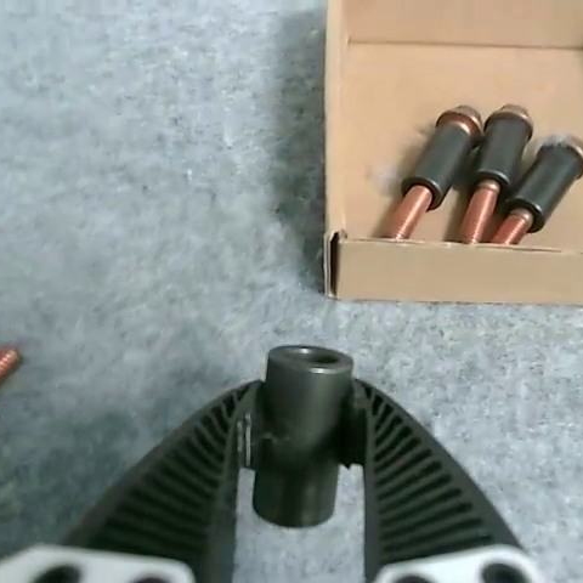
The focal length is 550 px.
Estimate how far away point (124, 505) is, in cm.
8.2
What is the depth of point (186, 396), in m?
0.181
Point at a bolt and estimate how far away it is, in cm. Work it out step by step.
Pixel: (457, 134)
Endpoints: (415, 165), (450, 185)
Size in the image = sqrt((450 - 415)^2 + (185 - 165)^2) = 40 px
Actual size: about 1.6 cm
Depth = focal length * actual size / size in the image = 550 * 1.6 / 40 = 22.0 cm
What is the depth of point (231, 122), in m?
0.247
